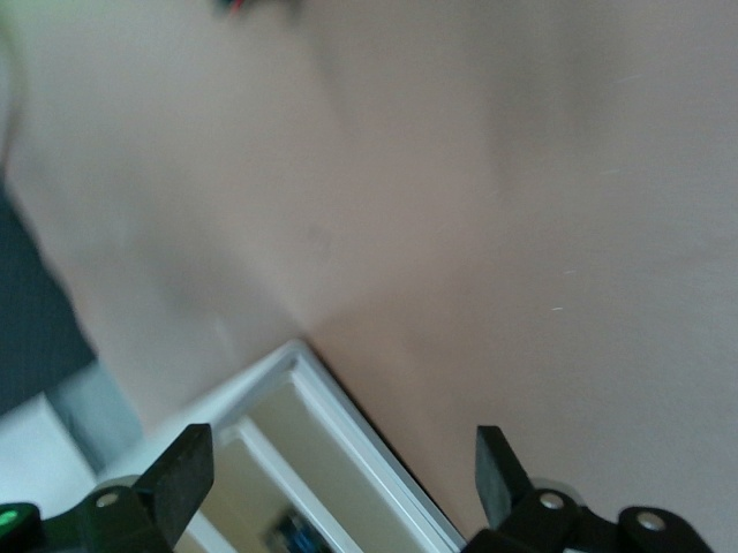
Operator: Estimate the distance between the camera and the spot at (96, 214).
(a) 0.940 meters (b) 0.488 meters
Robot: b
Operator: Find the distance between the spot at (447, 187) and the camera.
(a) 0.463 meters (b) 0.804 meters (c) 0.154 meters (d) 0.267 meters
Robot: d
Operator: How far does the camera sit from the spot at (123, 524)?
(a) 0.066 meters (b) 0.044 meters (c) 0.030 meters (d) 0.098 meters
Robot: d
